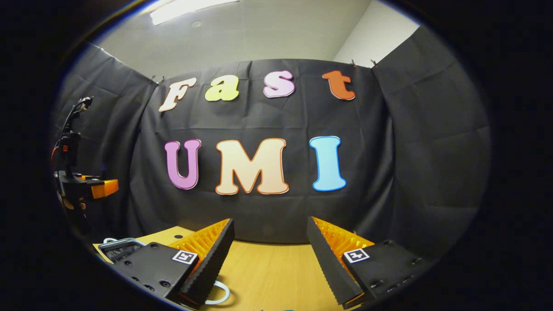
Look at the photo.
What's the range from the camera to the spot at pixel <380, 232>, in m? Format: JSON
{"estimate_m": 0.650}
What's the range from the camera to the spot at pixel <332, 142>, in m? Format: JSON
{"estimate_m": 0.739}
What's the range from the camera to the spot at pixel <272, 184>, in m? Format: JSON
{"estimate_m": 0.696}
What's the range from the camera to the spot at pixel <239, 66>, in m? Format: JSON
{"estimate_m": 0.902}
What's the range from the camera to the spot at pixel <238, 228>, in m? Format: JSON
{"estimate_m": 0.670}
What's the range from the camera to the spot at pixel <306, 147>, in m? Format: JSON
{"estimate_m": 0.745}
